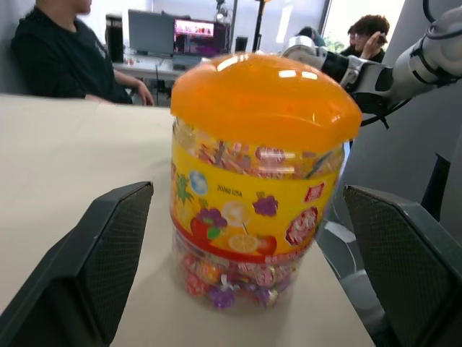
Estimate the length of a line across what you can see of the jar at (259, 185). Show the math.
Actual size ≈ 12.2 cm
Edge pixels: (171, 150), (323, 212)
Size in the image = √((323 − 171)² + (212 − 150)²) = 164 px
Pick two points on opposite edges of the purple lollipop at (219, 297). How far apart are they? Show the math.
Actual size ≈ 2.3 cm
Edge pixels: (209, 297), (234, 299)
Size in the image = √((234 − 209)² + (299 − 297)²) = 25 px
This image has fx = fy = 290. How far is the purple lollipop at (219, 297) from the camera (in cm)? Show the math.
Depth = focal length × actual size / size in the image = 290 × 2.3 / 25 = 26.7 cm
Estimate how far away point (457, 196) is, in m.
0.295
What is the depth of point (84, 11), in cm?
108.5
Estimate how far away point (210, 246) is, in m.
0.218
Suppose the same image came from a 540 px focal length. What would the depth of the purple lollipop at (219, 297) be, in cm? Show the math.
Depth = focal length × actual size / size in the image = 540 × 2.3 / 25 = 49.7 cm
